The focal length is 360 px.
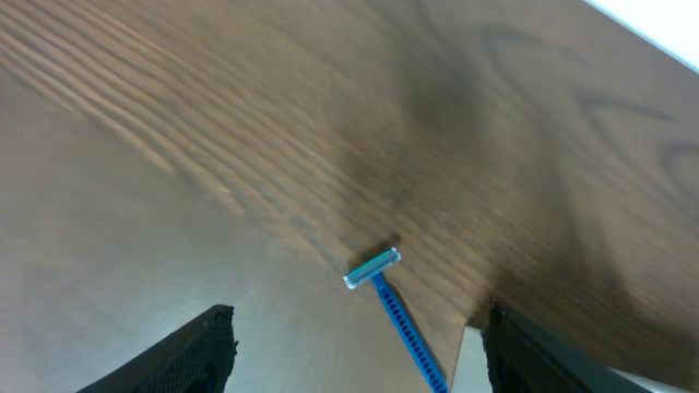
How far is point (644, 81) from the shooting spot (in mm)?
336

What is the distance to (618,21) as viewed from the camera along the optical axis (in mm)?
343

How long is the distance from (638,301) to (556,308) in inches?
3.06

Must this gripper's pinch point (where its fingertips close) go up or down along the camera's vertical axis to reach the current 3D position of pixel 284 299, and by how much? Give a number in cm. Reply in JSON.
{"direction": "down", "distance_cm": 4.1}

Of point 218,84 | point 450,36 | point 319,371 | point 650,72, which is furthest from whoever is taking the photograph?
point 650,72

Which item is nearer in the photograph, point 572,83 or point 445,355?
point 445,355

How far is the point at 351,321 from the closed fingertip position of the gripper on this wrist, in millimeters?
178

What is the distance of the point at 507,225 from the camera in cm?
29.3

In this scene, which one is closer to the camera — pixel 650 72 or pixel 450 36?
pixel 450 36

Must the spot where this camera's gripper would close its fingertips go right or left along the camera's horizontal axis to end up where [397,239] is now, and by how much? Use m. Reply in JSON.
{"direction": "right", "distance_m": 0.036}

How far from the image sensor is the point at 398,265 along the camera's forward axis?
0.27 metres

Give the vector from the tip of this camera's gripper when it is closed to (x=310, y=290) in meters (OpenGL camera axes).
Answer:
(-0.030, -0.036, -0.167)

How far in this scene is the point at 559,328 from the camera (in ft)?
0.94

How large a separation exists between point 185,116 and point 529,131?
0.29 m

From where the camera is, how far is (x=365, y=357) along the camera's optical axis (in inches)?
10.24

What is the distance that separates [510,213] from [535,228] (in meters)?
0.03

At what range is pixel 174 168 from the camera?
263 mm

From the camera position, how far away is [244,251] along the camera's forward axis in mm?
260

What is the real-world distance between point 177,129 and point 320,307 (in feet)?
0.56

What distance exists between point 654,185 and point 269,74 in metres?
0.35

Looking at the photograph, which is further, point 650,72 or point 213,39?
point 650,72

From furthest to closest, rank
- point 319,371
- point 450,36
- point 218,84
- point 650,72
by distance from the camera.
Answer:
point 650,72 → point 450,36 → point 218,84 → point 319,371

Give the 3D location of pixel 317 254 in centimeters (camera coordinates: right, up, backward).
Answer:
(-2.6, -4.3, -26.7)

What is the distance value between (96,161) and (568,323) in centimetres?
38.6

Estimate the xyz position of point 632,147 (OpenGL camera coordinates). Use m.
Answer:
(0.258, 0.045, -0.323)

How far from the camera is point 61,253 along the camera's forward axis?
243 mm

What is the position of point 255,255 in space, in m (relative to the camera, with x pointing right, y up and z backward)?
(-0.071, -0.043, -0.261)
